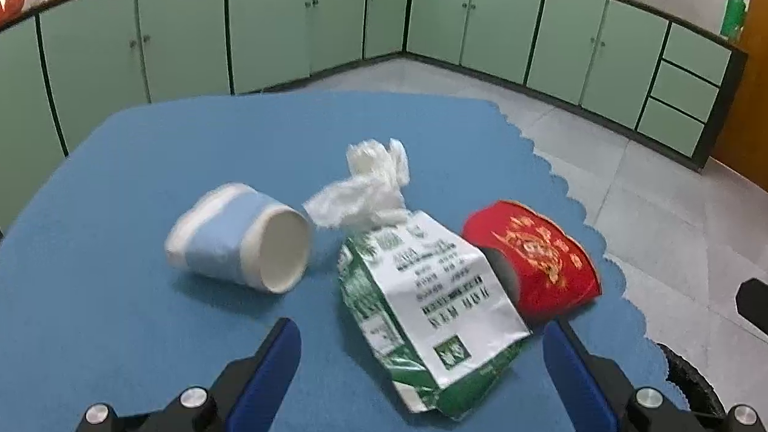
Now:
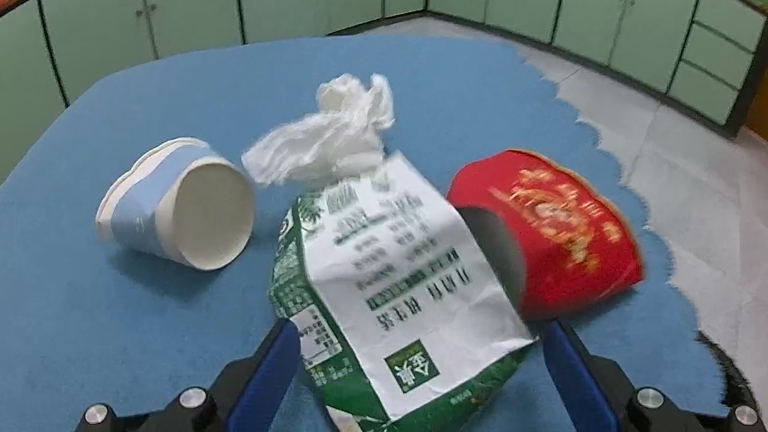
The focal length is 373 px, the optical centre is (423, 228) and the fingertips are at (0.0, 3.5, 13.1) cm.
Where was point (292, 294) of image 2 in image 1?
[369, 303]
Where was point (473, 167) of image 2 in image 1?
[477, 215]
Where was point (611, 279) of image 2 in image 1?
[577, 294]
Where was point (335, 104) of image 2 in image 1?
[366, 165]
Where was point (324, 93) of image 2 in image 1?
[355, 154]
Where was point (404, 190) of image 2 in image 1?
[438, 237]
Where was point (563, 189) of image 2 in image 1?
[541, 231]
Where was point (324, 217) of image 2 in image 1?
[380, 253]
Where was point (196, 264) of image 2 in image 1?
[270, 288]
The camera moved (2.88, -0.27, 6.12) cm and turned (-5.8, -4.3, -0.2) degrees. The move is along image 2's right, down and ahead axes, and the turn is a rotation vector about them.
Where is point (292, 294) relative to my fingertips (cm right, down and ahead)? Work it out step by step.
Same point in image 1: (369, 303)
Lens distortion: small
With the camera's turn undone = (369, 303) rotated by (5.8, 4.3, 0.2) degrees = (398, 264)
Parallax in x = 398 - 292 = 106 px
Pixels from centre = 398 - 423 = -25 px
Depth = (focal length × move right - pixels from centre × move ahead) / parallax = (373 × 2.88 - (-25) × 6.12) / 106 = (1074.24 - (-153)) / 106 = 1227.24 / 106 = 11.6 cm
Right of the camera ≈ -4.3 cm
Down from the camera ≈ 2.2 cm
Offset = (right, down, depth) - fingertips = (-4.3, 2.2, 11.6) - (0.0, 3.5, 13.1) = (-4.3, -1.3, -1.5) cm
Between the fingers? maybe
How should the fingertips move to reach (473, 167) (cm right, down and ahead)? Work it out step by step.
Same point in image 1: (477, 215)
Lens distortion: small
With the camera's turn undone = (477, 215) rotated by (5.8, 4.3, 0.2) degrees = (507, 177)
Parallax in x = 507 - 473 = 34 px
Pixels from centre = 507 - 423 = 84 px
Depth = (focal length × move right - pixels from centre × move ahead) / parallax = (373 × 2.88 - 84 × 6.12) / 34 = (1074.24 - 514.08) / 34 = 560.16 / 34 = 16.5 cm
Right of the camera = (x - centre x) × depth / focal length = (473 - 423) × 16.5 / 373 = 2.2 cm
Down from the camera = (y - centre y) × depth / focal length = (167 - 228) × 16.5 / 373 = -2.7 cm
Offset = (right, down, depth) - fingertips = (2.2, -2.7, 16.5) - (0.0, 3.5, 13.1) = (2.2, -6.2, 3.4) cm
Between the fingers? no
